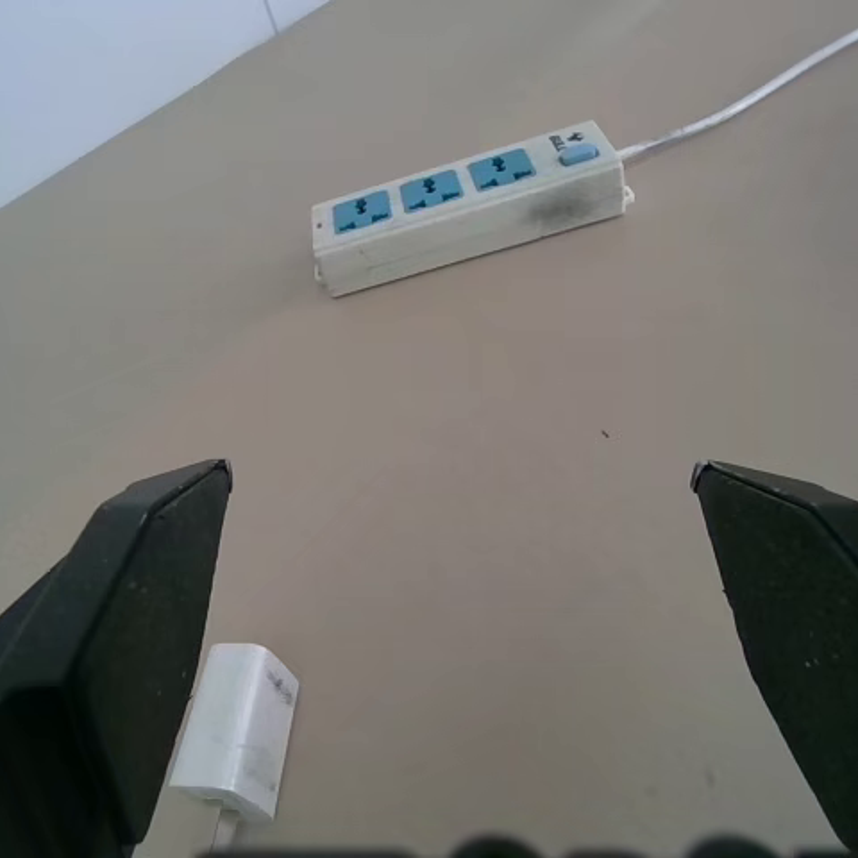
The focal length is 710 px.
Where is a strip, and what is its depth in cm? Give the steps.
Location: (469, 217)
Edges: (313, 253), (621, 163)
Size in the image = √((621 − 313)² + (253 − 163)²) = 321 px
True size ≈ 17.1 cm
Distance = focal length × true size ÷ size in the image = 710 × 17.1 ÷ 321 = 37.8 cm
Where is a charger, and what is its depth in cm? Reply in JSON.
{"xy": [235, 733], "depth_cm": 21.4}
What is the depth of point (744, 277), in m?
0.329
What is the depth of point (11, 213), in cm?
61.9
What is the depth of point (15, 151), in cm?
62.7
